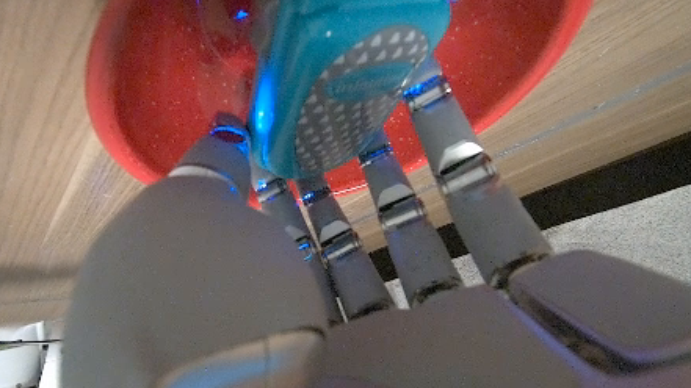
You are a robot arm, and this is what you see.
What's the depth to the red bowl at 174,97? 0.142 m.
i need the depth for pixel 30,138 0.167 m.
Camera distance of pixel 611,25? 0.238 m.
As seen in the photo, which lies farther from the camera: pixel 41,99 or pixel 80,224? Pixel 80,224.
Straight-line distance, pixel 41,99 to the red bowl at 174,97? 0.073 m.
Say which is nearer to the lens: pixel 8,114 or pixel 41,280. Pixel 8,114.
